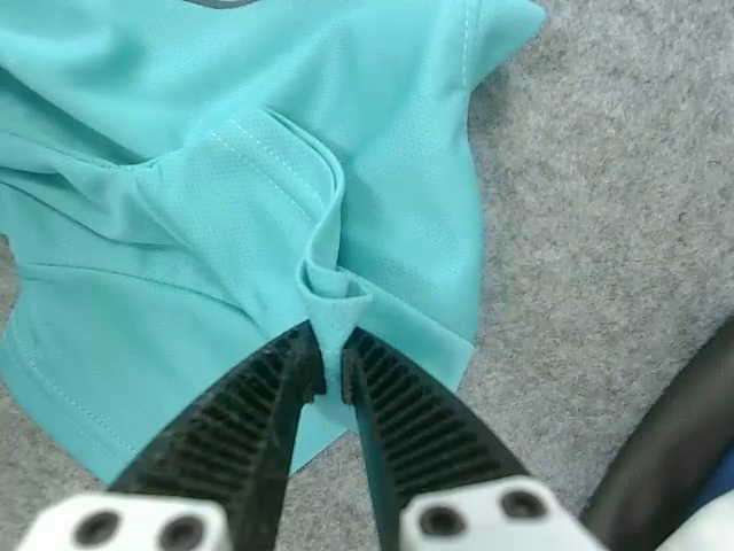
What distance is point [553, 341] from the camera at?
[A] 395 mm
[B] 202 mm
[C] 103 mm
[B]
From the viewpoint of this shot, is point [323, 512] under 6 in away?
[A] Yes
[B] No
[B]
